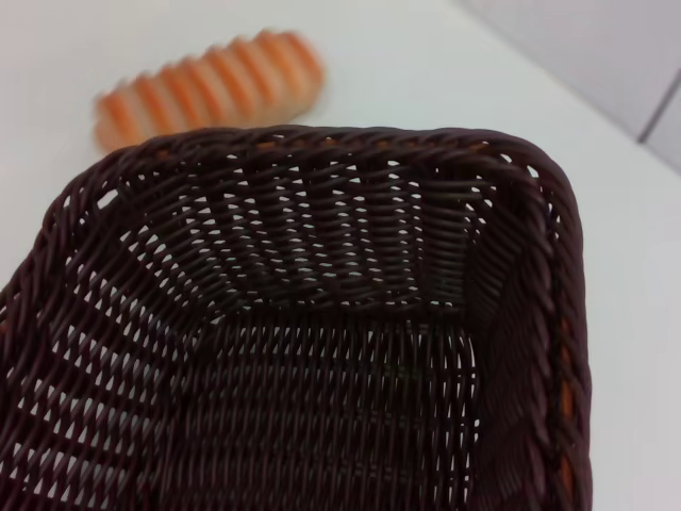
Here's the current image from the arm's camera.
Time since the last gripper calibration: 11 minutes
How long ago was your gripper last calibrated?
11 minutes ago

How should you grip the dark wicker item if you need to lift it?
Pinch one wall at the braided rim with gentle, firm pressure and lift slowly so it stays level.

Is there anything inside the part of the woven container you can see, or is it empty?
It looks empty

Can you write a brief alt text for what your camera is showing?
Dark woven basket beside a ridged orange object

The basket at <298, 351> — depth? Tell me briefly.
About 36.3 centimeters.

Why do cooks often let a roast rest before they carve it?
Resting helps the meat hold on to its juices, so less runs out when it is cut.

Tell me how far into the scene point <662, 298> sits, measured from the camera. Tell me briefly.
Around 37.7 centimeters.

